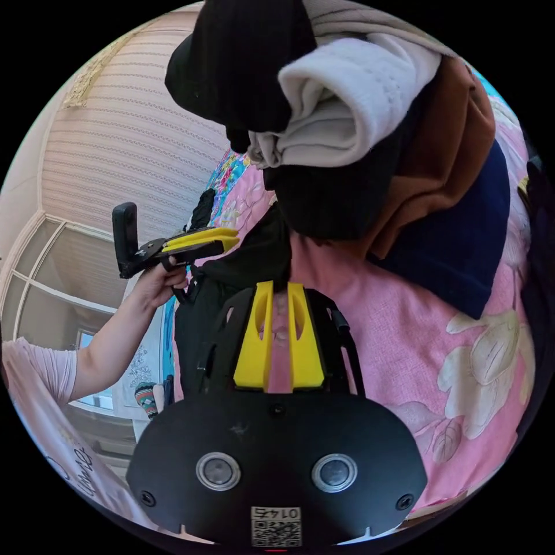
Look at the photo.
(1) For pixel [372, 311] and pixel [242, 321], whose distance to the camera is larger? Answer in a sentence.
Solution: The farther one is pixel [372, 311].
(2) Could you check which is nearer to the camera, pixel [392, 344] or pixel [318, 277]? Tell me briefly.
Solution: Pixel [392, 344], by the look of it.
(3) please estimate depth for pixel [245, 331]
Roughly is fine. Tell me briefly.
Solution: About 8 cm.
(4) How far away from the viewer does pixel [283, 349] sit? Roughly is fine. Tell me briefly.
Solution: Estimated at 17 cm.
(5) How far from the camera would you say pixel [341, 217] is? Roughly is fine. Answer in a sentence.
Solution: That's 7 cm.
